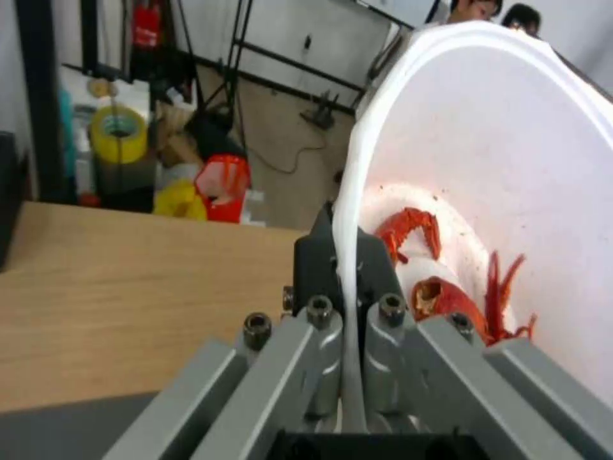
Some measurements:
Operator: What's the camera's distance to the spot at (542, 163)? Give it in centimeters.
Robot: 20.4 cm
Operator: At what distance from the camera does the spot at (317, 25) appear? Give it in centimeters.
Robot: 267.9 cm
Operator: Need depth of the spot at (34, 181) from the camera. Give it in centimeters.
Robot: 60.3 cm
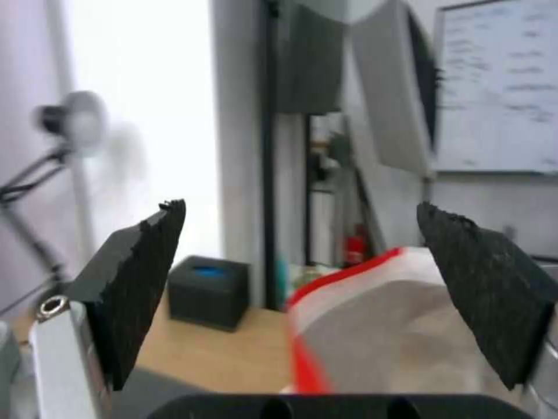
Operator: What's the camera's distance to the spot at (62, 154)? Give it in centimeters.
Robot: 73.3 cm
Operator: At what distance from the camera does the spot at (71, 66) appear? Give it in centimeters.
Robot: 88.2 cm
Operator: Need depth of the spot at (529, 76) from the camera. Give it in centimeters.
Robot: 203.2 cm
